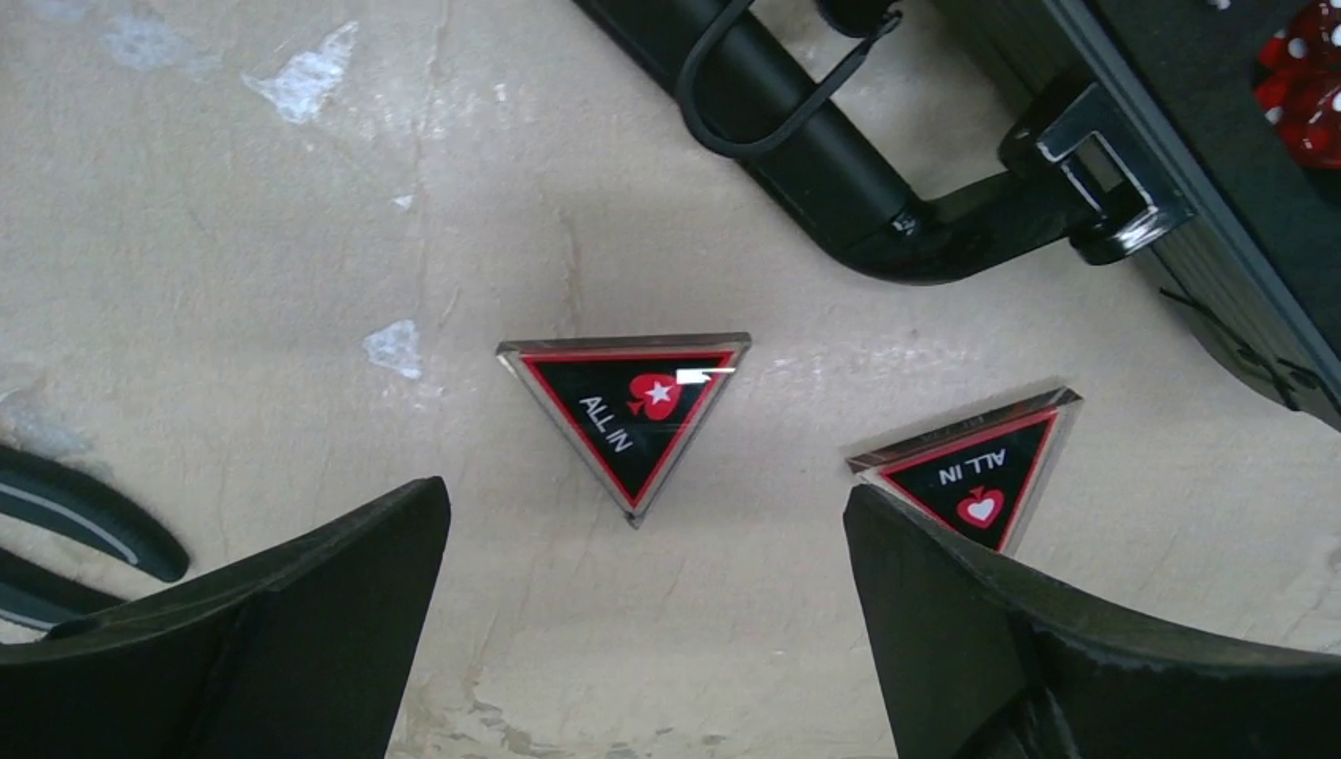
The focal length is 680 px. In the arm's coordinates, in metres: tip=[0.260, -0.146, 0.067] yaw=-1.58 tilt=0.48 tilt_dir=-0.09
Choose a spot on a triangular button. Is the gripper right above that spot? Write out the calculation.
Triangular button: at (627, 391)
Where the gripper would land: (645, 403)
Offset right in the picture ≈ -0.005 m
Offset up in the picture ≈ 0.004 m
Picture right, in the arm's axes = (cos(yaw), sin(yaw)) = (cos(-1.58), sin(-1.58)) = (-0.009, -1.000)
Picture up, in the arm's axes = (-sin(yaw), cos(yaw)) = (1.000, -0.009)
Move = offset right × picture right + offset up × picture up = -0.005 × (-0.009, -1.000) + 0.004 × (1.000, -0.009) = (0.004, 0.005) m
Goal = tip + move = (0.260, -0.146) + (0.004, 0.005) = (0.264, -0.141) m
Distance to move = √(0.004² + 0.005²) = 0.006 m
Lined up (within 0.02 m)? 0.006 < 0.02, so yes
